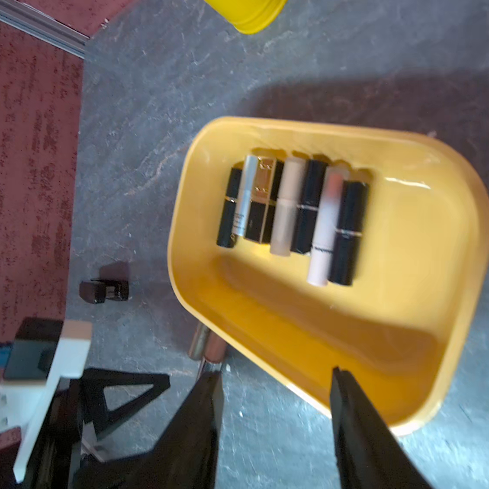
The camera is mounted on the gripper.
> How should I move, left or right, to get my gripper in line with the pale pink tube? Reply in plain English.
Confirmed: right.
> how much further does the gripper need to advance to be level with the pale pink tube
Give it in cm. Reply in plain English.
Roughly 15.1 cm.
